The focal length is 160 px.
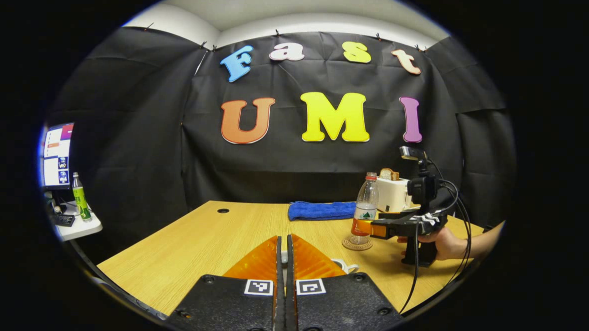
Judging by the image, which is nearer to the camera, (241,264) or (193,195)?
(241,264)

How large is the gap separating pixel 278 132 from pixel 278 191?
0.326m

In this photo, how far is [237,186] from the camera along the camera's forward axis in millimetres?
769

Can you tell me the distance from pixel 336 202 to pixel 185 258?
0.634 meters

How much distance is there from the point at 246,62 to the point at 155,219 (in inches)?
45.99

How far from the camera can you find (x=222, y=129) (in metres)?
0.781

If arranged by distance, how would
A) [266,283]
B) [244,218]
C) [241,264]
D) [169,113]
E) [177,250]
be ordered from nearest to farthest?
[266,283] → [241,264] → [177,250] → [244,218] → [169,113]

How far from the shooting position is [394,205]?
52.2 centimetres

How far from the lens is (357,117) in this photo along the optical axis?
0.734 meters

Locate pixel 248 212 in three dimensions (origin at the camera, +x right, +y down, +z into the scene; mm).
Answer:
(-189, 222, 615)

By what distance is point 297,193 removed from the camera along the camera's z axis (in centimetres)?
75.8

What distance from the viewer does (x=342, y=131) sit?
29.33 inches

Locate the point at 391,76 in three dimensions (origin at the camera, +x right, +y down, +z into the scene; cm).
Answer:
(60.3, -62.9, 70.2)

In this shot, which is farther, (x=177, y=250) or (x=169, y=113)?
(x=169, y=113)

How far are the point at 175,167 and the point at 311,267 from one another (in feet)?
2.953

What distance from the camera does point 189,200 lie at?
0.753 metres

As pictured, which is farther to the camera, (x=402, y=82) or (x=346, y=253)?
(x=402, y=82)

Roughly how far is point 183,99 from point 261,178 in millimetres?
738

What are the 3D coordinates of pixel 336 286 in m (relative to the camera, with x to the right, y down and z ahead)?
(0.023, 0.069, 0.057)

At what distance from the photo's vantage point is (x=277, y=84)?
786mm

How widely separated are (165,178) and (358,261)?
2.966ft

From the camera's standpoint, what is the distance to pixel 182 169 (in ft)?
2.431

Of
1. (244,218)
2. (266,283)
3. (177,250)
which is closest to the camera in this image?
(266,283)
